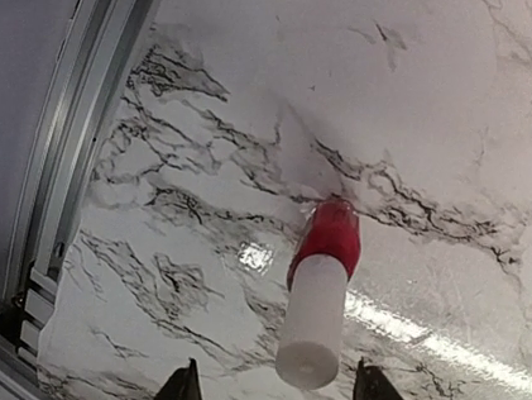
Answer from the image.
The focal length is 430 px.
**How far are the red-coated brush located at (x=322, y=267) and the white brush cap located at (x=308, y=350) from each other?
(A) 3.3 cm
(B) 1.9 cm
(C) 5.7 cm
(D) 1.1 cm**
(A)

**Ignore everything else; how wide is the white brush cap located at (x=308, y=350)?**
1.4 cm

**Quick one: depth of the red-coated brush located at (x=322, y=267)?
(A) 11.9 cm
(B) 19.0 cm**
(A)

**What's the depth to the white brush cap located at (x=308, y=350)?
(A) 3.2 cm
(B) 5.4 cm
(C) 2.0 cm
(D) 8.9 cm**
(D)

